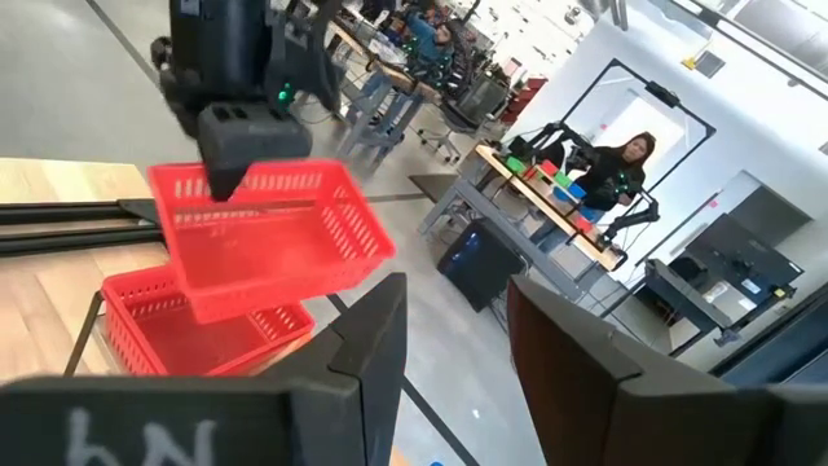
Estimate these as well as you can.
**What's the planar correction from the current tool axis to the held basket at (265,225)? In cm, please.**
left: 13.8 and down: 6.6

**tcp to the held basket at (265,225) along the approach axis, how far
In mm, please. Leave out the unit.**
242

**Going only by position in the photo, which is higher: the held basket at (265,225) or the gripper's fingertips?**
the held basket at (265,225)

